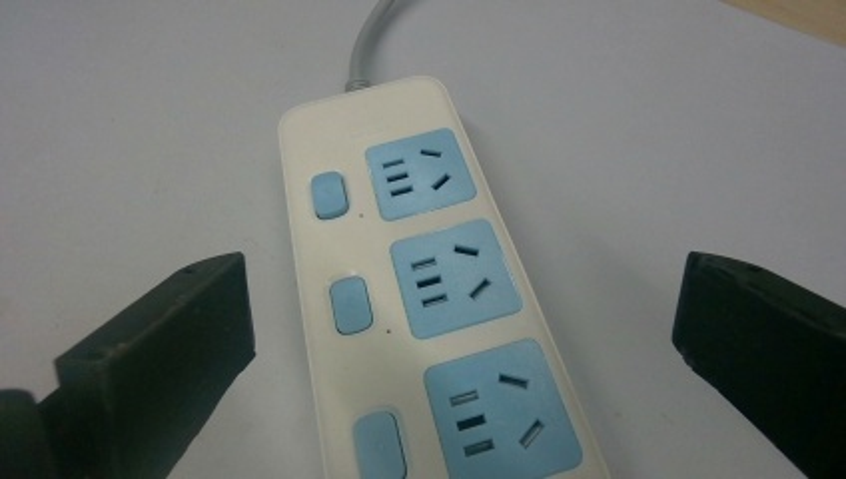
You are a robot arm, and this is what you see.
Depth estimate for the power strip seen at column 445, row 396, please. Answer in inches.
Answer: approx. 4.6in
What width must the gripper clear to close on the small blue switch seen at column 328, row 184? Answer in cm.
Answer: approx. 1.1cm
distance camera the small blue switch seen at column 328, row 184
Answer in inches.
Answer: approx. 6.0in
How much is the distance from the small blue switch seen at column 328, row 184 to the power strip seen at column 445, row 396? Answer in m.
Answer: approx. 0.082m
